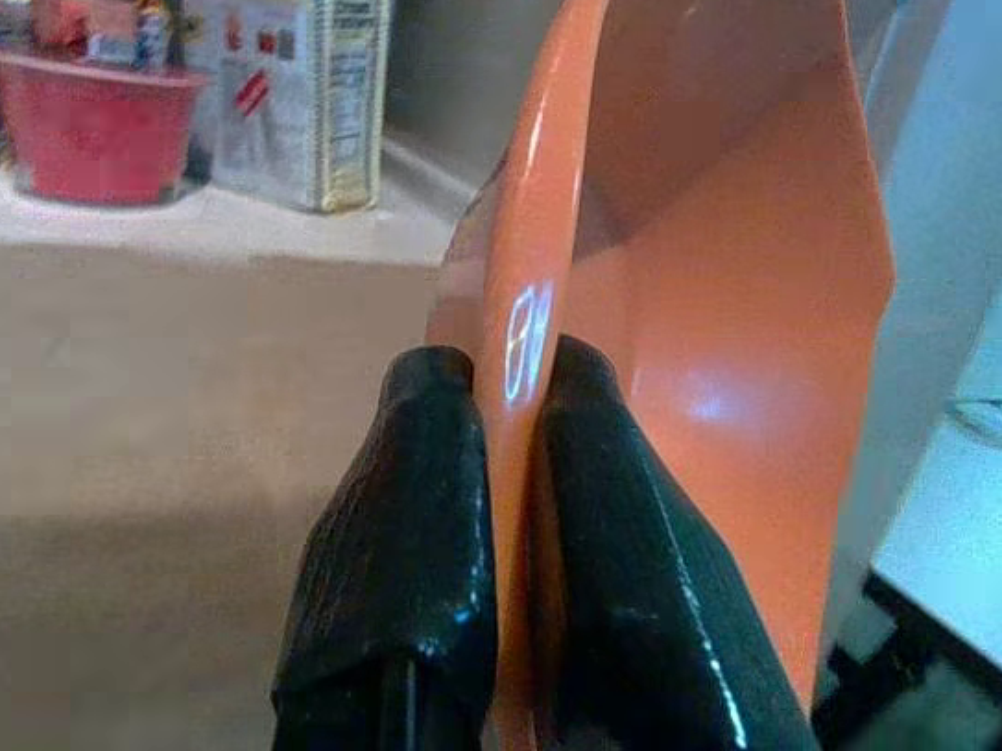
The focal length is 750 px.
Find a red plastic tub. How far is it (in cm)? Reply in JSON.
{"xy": [98, 133], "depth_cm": 44.9}
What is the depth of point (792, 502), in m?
0.211
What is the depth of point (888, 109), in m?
0.254
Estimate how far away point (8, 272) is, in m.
0.345
